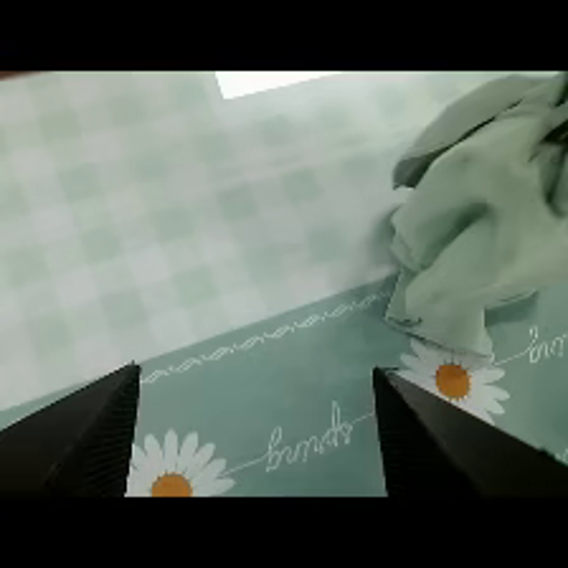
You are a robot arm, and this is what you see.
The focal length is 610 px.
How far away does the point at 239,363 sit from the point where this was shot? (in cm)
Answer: The point at 239,363 sits about 61.6 cm away.
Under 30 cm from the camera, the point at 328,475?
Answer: No
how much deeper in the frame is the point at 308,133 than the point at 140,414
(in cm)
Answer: It's 13.7 cm farther away.
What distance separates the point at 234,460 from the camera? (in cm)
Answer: About 58.5 cm from the camera.
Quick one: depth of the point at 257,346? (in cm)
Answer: It's about 62.5 cm away.
